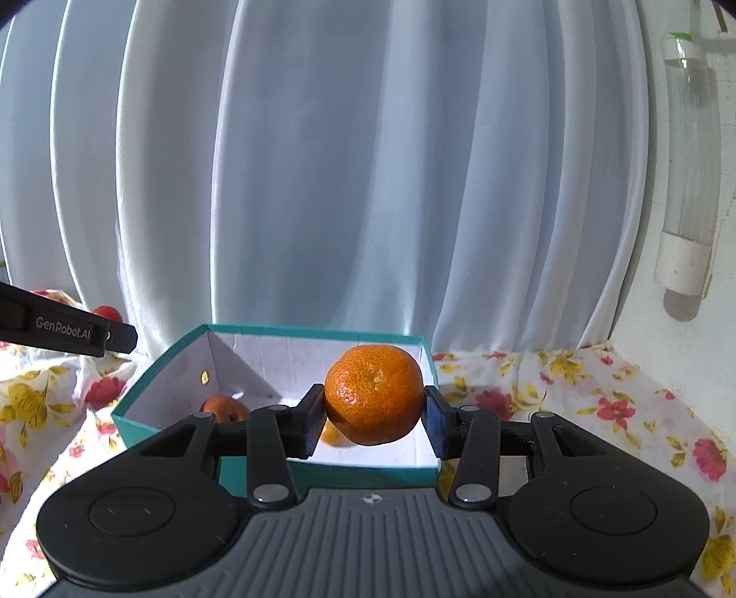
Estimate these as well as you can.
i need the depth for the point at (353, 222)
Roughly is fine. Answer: 0.46m, roughly.
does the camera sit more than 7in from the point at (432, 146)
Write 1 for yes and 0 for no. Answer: 1
